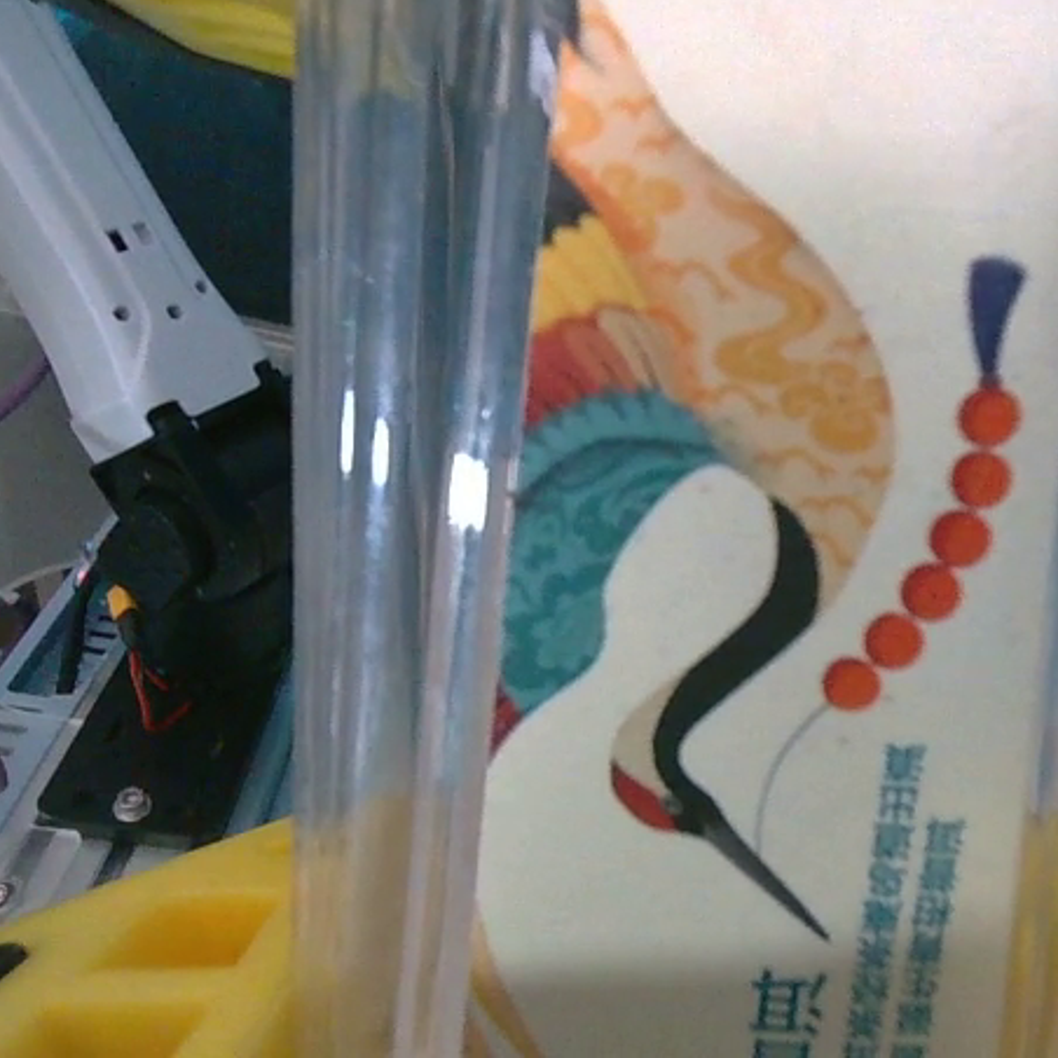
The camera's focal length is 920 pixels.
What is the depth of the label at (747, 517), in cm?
6.0
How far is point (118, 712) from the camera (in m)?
0.395
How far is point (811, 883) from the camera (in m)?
0.061
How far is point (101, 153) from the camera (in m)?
0.331
